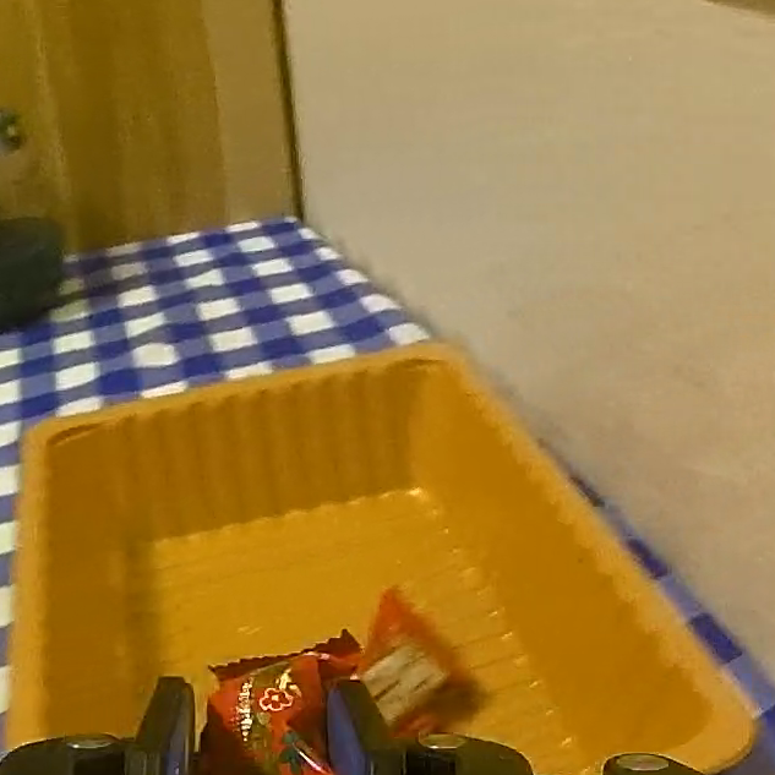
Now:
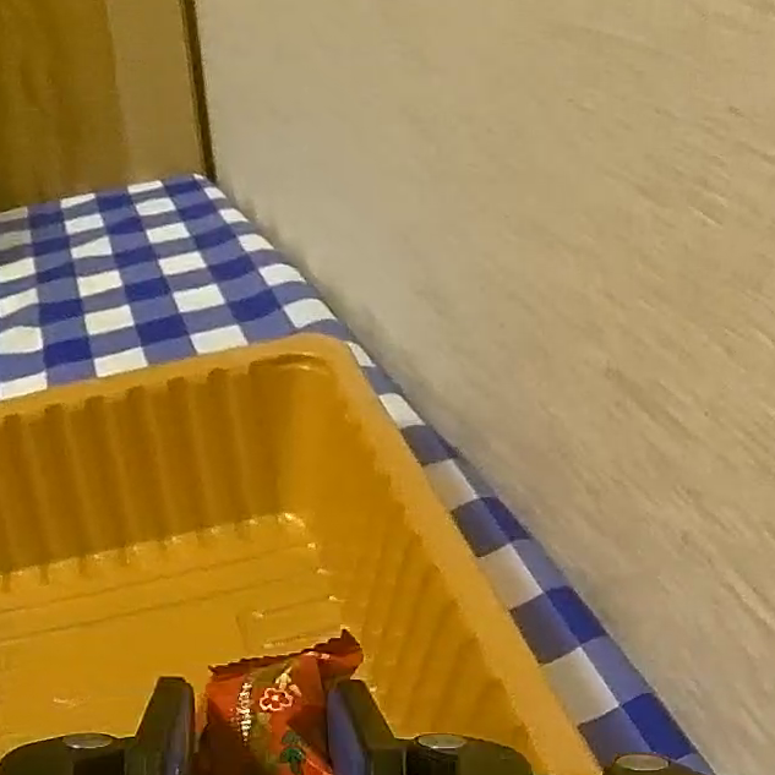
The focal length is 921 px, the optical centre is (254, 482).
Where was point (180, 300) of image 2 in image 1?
[293, 323]
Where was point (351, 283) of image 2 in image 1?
[443, 310]
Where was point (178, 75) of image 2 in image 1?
[273, 124]
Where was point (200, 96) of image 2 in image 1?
[292, 143]
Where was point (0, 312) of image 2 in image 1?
[131, 332]
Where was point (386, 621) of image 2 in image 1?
[511, 568]
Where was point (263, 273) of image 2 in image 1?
[364, 302]
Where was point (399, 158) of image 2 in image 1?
[495, 203]
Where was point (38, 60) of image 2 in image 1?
[150, 108]
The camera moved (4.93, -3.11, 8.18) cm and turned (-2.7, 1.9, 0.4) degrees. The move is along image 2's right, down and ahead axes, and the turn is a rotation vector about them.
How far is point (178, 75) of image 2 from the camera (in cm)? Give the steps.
Match in image 1: (273, 124)
Lens distortion: too large to triangulate
Estimated depth: about 67.2 cm
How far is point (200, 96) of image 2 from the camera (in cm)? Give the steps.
Match in image 1: (292, 143)
Lens distortion: too large to triangulate
Estimated depth: about 68.7 cm
